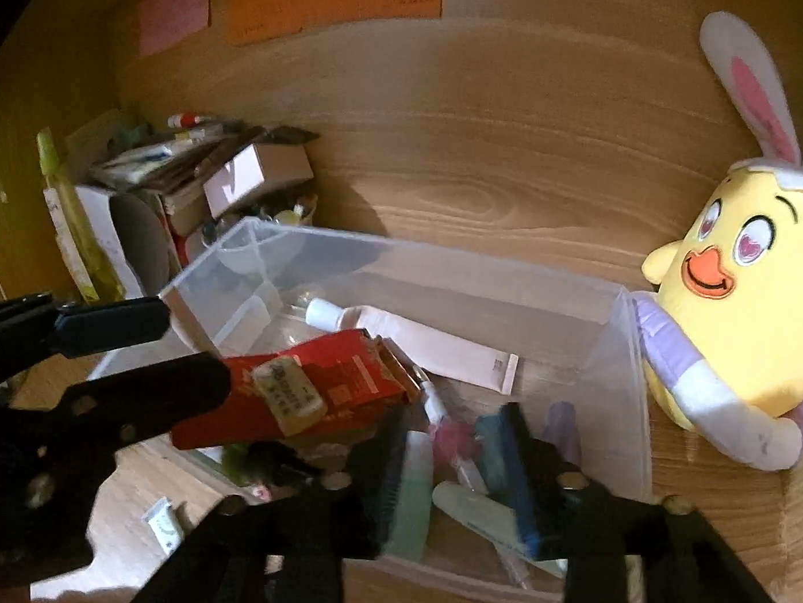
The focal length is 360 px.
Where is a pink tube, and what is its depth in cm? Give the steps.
Location: (423, 342)
Endpoints: (306, 307), (514, 377)
Apparent span = sqrt((514 - 306)^2 + (377 - 307)^2) = 219 px
Actual span ≈ 14.7 cm
Depth = focal length * actual span / apparent span = 360 * 14.7 / 219 = 24.2 cm
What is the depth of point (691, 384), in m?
0.136
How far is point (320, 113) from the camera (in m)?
0.251
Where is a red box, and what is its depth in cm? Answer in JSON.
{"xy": [325, 390], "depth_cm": 16.8}
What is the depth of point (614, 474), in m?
0.128
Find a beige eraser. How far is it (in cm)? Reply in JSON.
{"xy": [291, 394], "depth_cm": 15.4}
